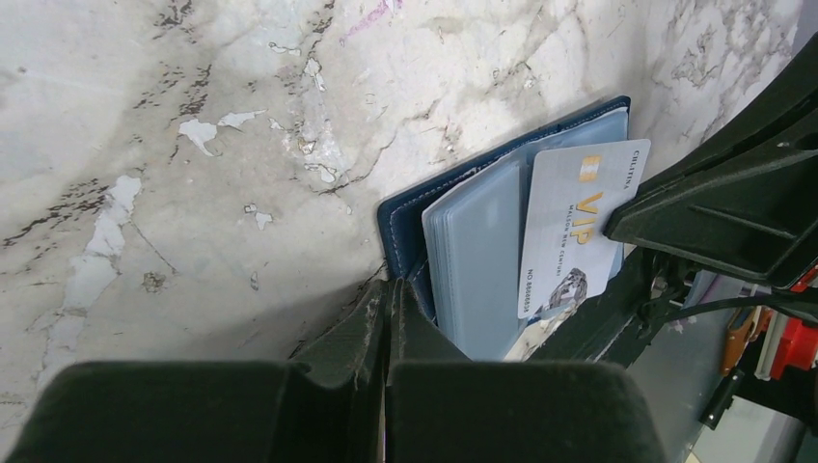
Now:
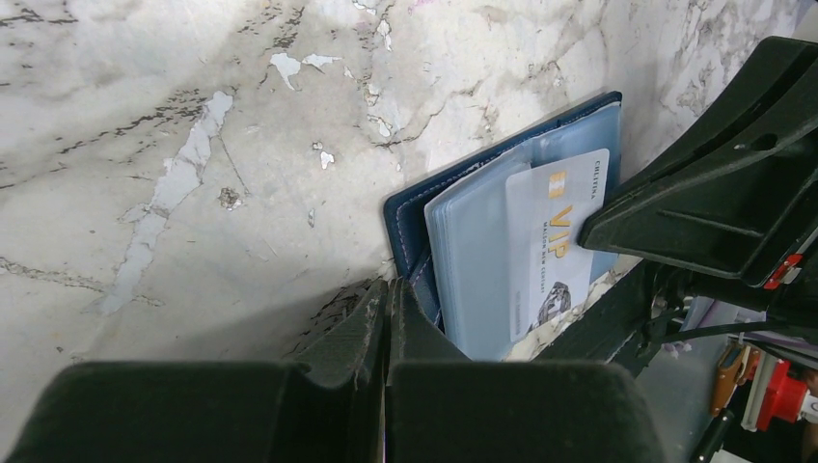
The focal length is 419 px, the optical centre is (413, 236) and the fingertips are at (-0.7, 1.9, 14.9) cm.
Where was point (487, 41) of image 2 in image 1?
[441, 57]
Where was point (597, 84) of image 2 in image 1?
[577, 76]
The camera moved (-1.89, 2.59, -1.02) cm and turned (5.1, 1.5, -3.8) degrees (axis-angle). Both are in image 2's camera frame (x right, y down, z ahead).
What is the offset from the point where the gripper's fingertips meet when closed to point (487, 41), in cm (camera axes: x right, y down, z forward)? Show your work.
In image 1: (441, 57)
Lens distortion: small
Without the rotation = (441, 57) rotated by (-5.1, -1.5, 3.8) degrees = (439, 102)
Shift in y = 102 - 41 = 61 px
Pixels from centre = 102 - 236 = -134 px
Depth = (focal length × move down - pixels from centre × move ahead) / shift = (419 × 2.59 - (-134) × (-1.02)) / 61 = (1085.21 - 136.68) / 61 = 948.53 / 61 = 15.5 cm
Right of the camera = (x - centre x) × depth / focal length = (487 - 413) × 15.5 / 419 = 2.7 cm
Down from the camera = (y - centre y) × depth / focal length = (41 - 236) × 15.5 / 419 = -7.2 cm
From the fingertips = (right, down, depth) - fingertips = (2.7, -7.2, 15.5) - (-0.7, 1.9, 14.9) = (3.4, -9.1, 0.6) cm
Would closing now pinch that exact spot? no
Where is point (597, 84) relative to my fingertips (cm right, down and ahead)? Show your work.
In image 1: (577, 76)
Lens distortion: small
Without the rotation = (577, 76) rotated by (-5.1, -1.5, 3.8) degrees = (569, 129)
Shift in y = 129 - 84 = 45 px
Pixels from centre = 129 - 236 = -107 px
Depth = (focal length × move down - pixels from centre × move ahead) / shift = (419 × 2.59 - (-107) × (-1.02)) / 45 = (1085.21 - 109.14) / 45 = 976.07 / 45 = 21.7 cm
Right of the camera ≈ 9.7 cm
Down from the camera ≈ -8.0 cm
From the fingertips = (right, down, depth) - fingertips = (9.7, -8.0, 21.7) - (-0.7, 1.9, 14.9) = (10.4, -9.9, 6.8) cm
Would closing now pinch that exact spot? no
